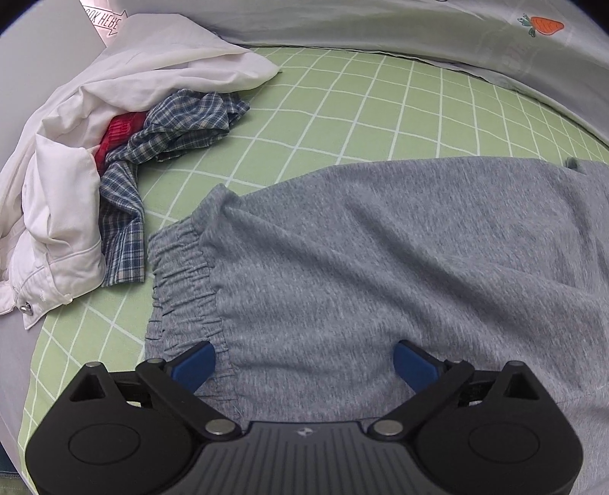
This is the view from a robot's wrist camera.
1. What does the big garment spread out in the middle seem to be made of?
It seems to be made of a soft knit fabric, like jersey.
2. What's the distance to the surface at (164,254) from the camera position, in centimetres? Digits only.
16.8
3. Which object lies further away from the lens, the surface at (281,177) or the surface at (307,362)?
surface at (281,177)
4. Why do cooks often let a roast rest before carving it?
Resting helps the meat hold on to its juices when it is cut.
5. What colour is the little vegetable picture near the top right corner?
It is orange with a bit of green at the top.
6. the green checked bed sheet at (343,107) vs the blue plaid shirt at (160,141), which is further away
green checked bed sheet
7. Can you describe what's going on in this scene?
A two-fingered gripper is reaching in over a piece of clothing laid out on a surface with a grid pattern. More clothes are bunched up off to the left, and a pale fabric side runs along the back.
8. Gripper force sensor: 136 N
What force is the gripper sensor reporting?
The gripper force sensor is reporting 136 N.
